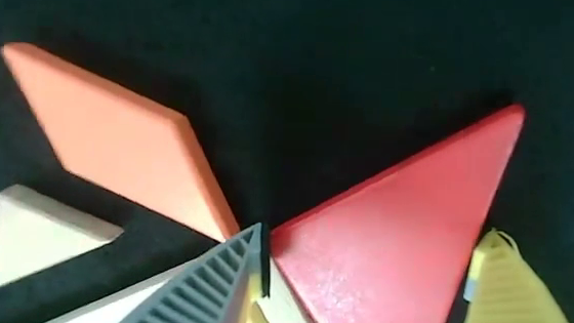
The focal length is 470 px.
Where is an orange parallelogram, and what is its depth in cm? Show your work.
Pixel: (115, 137)
Endpoints: (99, 184), (140, 95)
Span in the image = sqrt((140 - 99)^2 + (184 - 95)^2) = 98 px
Physical span ≈ 2.7 cm
Depth = focal length * physical span / span in the image = 470 * 2.7 / 98 = 12.9 cm
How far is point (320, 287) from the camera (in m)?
0.122
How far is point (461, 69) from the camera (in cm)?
10.5
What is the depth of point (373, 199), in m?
0.110
